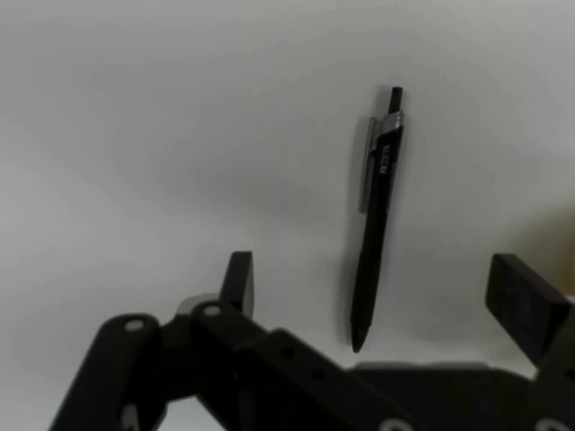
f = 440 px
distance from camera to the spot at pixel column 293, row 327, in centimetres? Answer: 24.9 centimetres.
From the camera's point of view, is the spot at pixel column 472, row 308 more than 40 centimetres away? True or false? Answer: False.
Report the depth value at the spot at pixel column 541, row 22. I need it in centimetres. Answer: 18.5 centimetres.
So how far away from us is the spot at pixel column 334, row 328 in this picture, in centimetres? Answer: 24.7 centimetres.
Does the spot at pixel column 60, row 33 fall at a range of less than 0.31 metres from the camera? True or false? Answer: True.
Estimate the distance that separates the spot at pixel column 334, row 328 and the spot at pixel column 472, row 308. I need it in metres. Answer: 0.076 metres.
